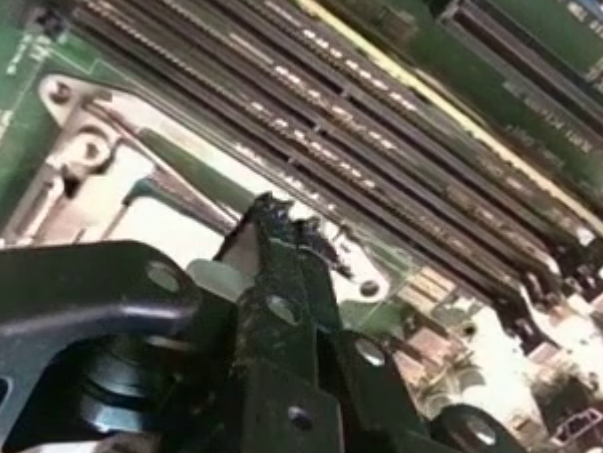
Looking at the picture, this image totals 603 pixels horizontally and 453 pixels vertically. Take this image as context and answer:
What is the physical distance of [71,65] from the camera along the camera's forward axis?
0.183m

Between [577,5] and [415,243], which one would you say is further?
[415,243]

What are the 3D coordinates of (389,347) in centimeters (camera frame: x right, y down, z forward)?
(2.4, 3.4, 22.4)

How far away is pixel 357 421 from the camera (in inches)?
4.10

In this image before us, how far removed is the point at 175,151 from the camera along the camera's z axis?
19.2 centimetres

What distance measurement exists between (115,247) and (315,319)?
3.6 cm

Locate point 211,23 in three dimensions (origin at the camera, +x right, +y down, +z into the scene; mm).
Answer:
(-20, -44, 178)

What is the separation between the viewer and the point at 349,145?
191mm

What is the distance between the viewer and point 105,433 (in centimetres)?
10.3

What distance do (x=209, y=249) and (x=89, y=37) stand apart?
0.191 feet

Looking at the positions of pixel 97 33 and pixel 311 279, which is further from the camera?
pixel 97 33

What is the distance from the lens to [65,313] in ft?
0.300

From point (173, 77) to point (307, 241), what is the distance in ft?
0.177

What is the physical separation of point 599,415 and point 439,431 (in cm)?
13.1

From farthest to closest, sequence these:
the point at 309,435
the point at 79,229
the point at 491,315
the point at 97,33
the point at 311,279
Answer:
the point at 491,315 > the point at 79,229 > the point at 97,33 > the point at 311,279 > the point at 309,435

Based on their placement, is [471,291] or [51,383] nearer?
[51,383]

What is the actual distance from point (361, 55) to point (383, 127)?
0.018 meters

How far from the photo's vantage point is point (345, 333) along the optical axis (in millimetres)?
127

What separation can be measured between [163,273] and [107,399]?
0.063 ft

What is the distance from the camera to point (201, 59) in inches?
7.09

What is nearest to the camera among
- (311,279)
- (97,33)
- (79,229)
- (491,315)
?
(311,279)

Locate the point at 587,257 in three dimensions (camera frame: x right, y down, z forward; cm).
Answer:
(7.0, 0.8, 20.3)

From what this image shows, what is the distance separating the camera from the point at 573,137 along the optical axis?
196 millimetres
